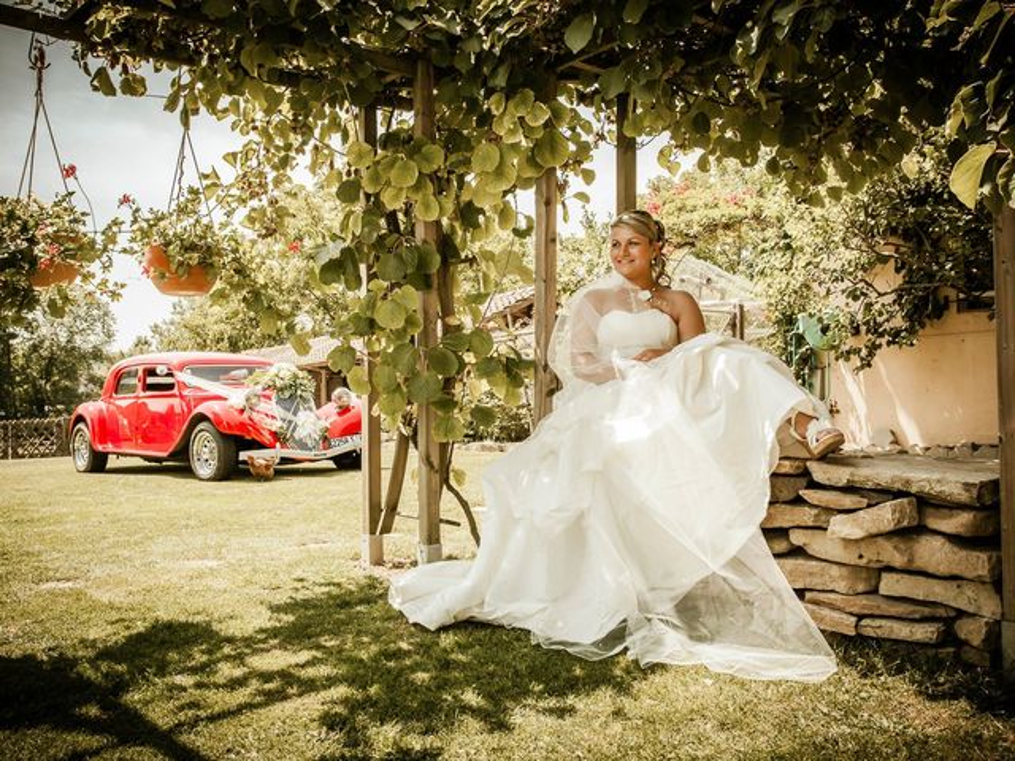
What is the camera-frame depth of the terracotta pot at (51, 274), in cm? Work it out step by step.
Edges: (31, 278), (78, 270)
True size across the line of sight ≈ 21.2 cm
Size in the image = √((78 - 31)² + (278 - 270)²) = 48 px
Focal length ≈ 730 px
Depth = focal length · true size / size in the image = 730 · 21.2 / 48 = 322.4 cm
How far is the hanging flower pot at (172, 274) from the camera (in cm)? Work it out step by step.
Edges: (144, 261), (211, 290)
True size across the line of sight ≈ 38.9 cm
Size in the image = √((211 - 144)² + (290 - 261)²) = 73 px
Depth = focal length · true size / size in the image = 730 · 38.9 / 73 = 389.0 cm
